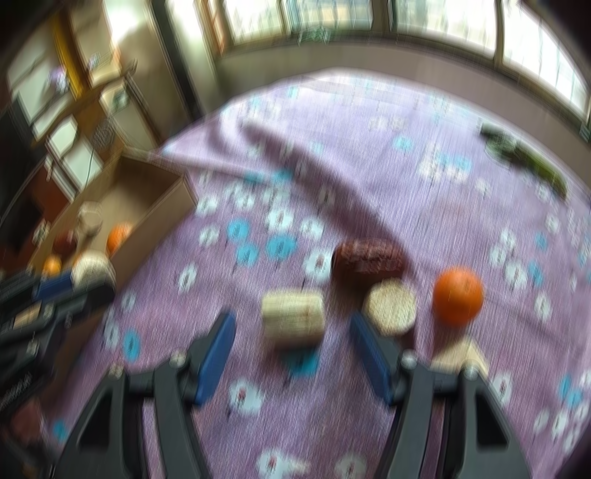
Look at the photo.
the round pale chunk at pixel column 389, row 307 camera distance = 0.110m
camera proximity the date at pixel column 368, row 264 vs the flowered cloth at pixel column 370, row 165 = the date
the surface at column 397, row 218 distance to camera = 0.160m
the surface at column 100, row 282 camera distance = 0.097m
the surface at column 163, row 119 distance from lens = 1.459m
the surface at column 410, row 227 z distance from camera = 0.154m
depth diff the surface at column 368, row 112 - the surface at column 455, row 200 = 0.118m
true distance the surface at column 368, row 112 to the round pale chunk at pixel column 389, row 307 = 0.302m
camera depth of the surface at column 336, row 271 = 0.126m
